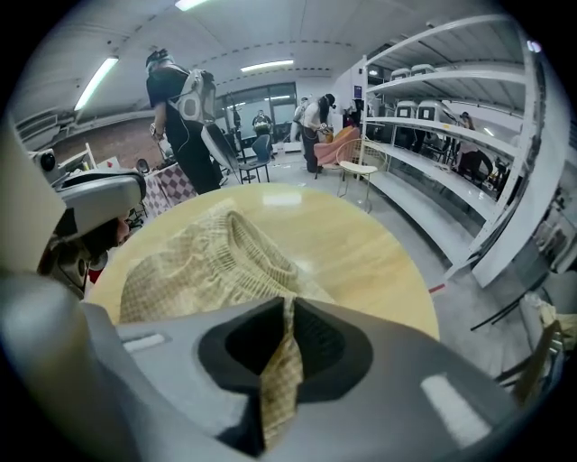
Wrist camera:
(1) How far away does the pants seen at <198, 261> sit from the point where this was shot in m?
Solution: about 0.14 m
